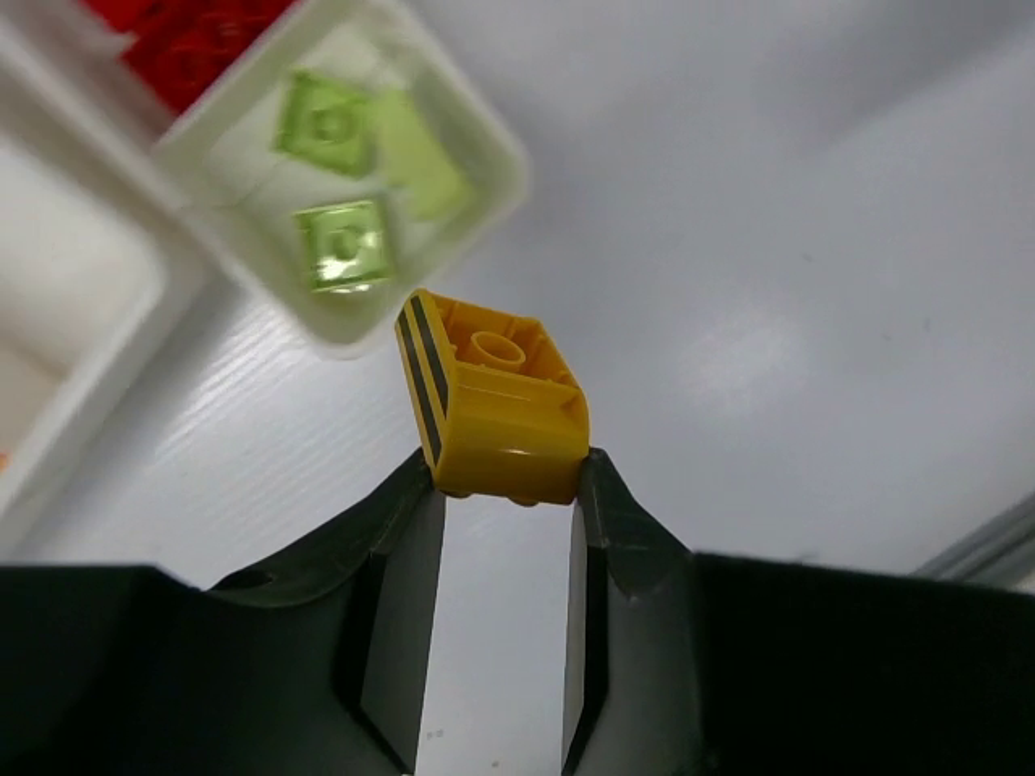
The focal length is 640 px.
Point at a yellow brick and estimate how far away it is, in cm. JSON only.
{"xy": [494, 413], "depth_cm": 12.7}
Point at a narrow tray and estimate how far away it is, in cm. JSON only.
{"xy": [505, 162], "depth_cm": 21.6}
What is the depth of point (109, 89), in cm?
21.6
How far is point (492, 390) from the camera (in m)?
0.131
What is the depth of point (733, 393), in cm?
31.1
